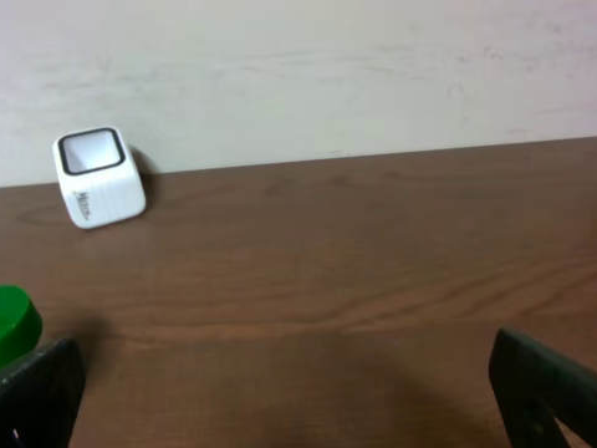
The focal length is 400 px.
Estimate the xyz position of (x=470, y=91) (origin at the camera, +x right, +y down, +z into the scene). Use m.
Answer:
(0.243, -0.187, 0.578)

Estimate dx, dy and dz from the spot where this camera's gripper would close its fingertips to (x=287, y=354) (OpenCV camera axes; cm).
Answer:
(-0.4, 6.2, 20.5)

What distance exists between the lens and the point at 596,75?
0.581 meters

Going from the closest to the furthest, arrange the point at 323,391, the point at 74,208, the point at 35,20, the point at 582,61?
1. the point at 323,391
2. the point at 74,208
3. the point at 35,20
4. the point at 582,61

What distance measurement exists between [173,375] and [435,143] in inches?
19.65

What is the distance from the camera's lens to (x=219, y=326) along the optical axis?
0.326 metres

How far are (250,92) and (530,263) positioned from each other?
39.5 cm

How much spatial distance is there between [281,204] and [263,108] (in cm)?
15.8

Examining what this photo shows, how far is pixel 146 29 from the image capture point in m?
0.502

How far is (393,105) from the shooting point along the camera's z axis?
1.901ft

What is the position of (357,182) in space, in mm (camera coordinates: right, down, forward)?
(77, -55, 536)

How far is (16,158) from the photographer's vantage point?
1.889 feet

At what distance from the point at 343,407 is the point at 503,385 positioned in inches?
7.37

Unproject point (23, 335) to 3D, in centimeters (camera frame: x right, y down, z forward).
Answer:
(-15.8, 6.4, 22.4)

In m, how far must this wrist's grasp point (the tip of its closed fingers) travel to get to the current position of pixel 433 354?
0.230

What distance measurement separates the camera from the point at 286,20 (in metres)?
0.510

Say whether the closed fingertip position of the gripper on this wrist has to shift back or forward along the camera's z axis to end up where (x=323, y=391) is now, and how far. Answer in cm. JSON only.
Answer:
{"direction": "forward", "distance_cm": 17.6}

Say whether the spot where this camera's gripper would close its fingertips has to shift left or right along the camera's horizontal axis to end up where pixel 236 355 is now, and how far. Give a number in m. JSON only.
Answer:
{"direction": "left", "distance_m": 0.042}

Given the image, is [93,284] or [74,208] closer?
[93,284]

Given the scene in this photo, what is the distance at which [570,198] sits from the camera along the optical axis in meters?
0.471

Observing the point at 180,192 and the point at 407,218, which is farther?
the point at 180,192

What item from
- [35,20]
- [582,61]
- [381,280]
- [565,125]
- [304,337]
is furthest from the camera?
[565,125]

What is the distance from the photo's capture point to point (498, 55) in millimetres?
555

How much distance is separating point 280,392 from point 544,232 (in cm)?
31.7

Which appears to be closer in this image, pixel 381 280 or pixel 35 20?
pixel 381 280

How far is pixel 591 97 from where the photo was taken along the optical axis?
1.958 feet

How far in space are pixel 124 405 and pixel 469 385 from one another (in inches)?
9.10
